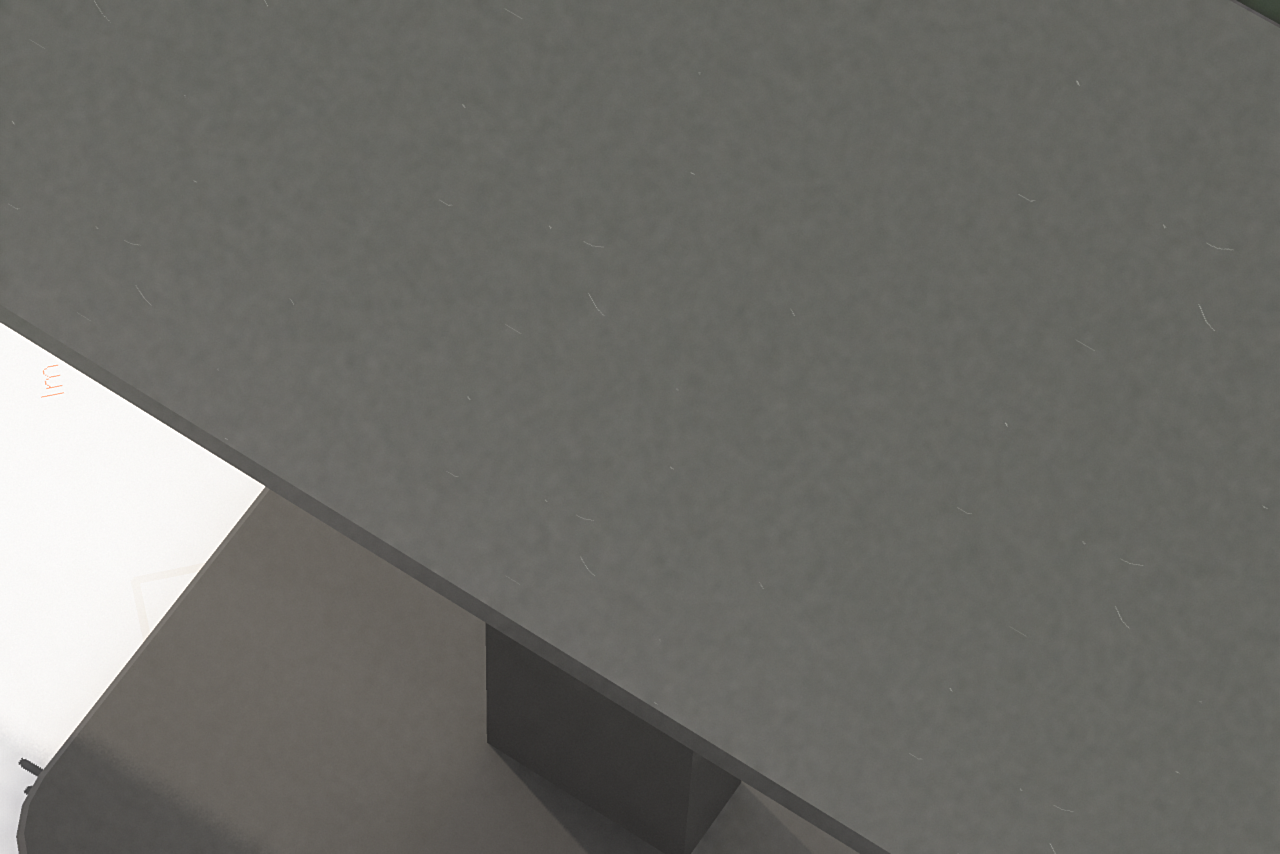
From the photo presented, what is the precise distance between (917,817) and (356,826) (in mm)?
183

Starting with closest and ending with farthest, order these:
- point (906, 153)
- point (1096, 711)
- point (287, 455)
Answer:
point (906, 153) → point (1096, 711) → point (287, 455)

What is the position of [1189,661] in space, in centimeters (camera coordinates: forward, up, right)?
(81.6, -4.1, 9.6)

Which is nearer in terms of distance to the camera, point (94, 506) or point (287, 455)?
point (287, 455)

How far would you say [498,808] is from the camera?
1083 millimetres

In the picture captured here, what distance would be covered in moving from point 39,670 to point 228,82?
28.2 centimetres

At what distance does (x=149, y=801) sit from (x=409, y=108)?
30.3 centimetres

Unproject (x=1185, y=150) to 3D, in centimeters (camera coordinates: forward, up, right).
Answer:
(68.4, 4.1, 8.0)

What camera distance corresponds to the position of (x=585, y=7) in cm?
75.8

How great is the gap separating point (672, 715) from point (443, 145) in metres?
0.192

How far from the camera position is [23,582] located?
1117mm

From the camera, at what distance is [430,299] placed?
885 millimetres

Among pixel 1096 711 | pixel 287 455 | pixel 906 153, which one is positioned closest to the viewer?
pixel 906 153

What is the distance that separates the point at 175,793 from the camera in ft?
3.552

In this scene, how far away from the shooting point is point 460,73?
0.803 m

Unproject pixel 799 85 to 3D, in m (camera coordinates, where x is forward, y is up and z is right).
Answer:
(0.737, 0.054, 0.025)

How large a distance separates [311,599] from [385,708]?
0.033 metres

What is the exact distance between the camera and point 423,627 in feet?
3.620

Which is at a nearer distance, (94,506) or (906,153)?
(906,153)

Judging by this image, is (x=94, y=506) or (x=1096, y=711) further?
(x=94, y=506)

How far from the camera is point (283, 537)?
111.3cm

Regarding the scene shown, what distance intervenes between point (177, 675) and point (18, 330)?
0.108 meters

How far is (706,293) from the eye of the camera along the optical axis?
0.814m
